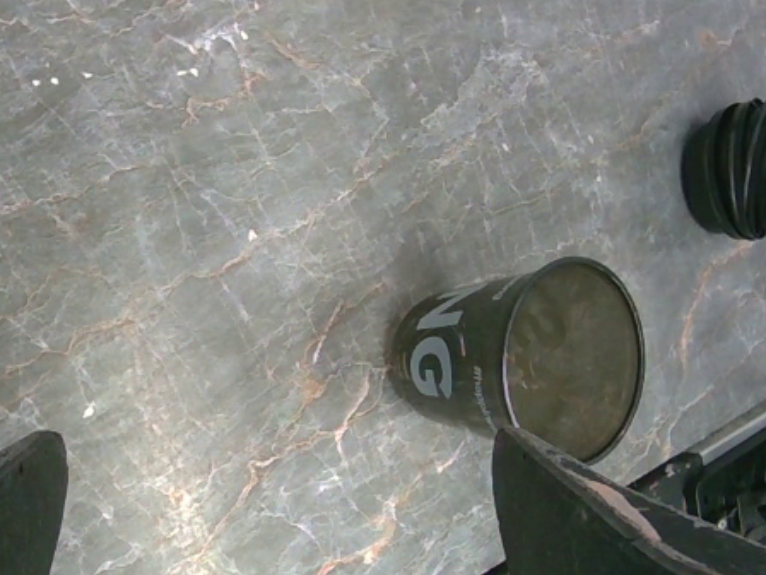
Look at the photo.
**the black cup seen at (517, 353) less than 20 in from the end effector fingertips
(yes/no)**
Yes.

